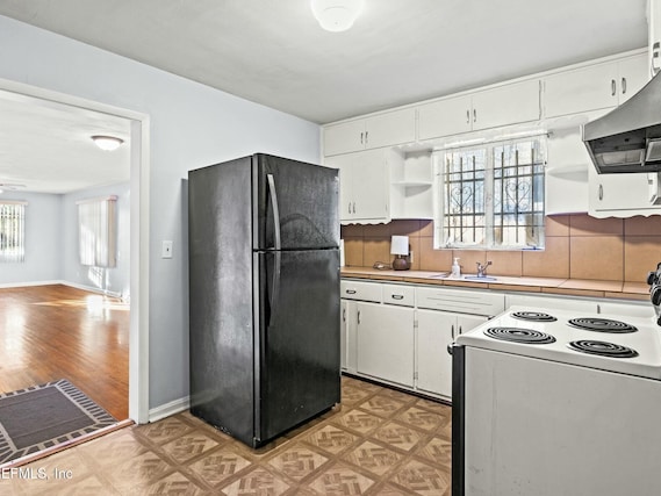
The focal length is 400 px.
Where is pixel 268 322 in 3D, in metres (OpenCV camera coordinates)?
(-0.36, 0.43, 2.32)

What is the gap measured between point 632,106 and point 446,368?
226cm

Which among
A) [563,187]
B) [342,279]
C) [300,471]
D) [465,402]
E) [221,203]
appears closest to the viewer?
[465,402]

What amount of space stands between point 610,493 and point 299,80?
112 inches

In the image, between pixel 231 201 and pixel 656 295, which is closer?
pixel 656 295

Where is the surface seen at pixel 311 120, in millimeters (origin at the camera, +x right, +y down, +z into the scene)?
(-188, -1274, 3970)

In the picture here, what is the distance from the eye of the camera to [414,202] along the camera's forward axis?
380cm

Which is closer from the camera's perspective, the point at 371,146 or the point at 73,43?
the point at 73,43

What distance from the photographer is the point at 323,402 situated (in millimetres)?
2713

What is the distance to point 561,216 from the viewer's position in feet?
10.1

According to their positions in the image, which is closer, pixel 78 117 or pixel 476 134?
pixel 476 134

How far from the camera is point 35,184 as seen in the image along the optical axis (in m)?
8.10

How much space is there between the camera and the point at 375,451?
2320 mm

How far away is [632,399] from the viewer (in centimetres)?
118

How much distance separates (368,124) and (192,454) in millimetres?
3001

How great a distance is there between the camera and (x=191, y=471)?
209 cm

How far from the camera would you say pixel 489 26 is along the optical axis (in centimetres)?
223

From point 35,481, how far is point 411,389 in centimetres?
243

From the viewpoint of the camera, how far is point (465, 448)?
1.45m

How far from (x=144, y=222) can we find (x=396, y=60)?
1986mm

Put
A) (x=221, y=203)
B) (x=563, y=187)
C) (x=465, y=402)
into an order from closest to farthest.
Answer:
(x=465, y=402)
(x=221, y=203)
(x=563, y=187)

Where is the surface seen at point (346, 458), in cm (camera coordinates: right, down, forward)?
(9, 118, 225)

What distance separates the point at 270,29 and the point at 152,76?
99 centimetres
